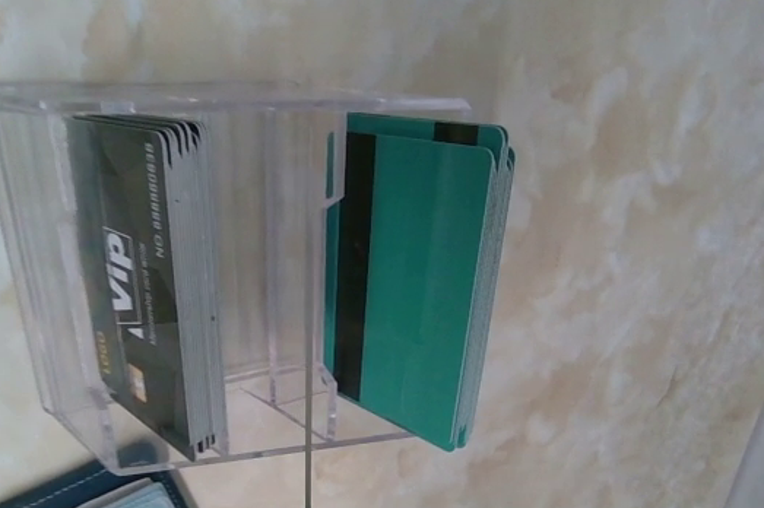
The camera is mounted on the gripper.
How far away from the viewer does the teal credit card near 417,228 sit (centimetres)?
15.3 cm
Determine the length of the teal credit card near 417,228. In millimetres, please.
90 mm
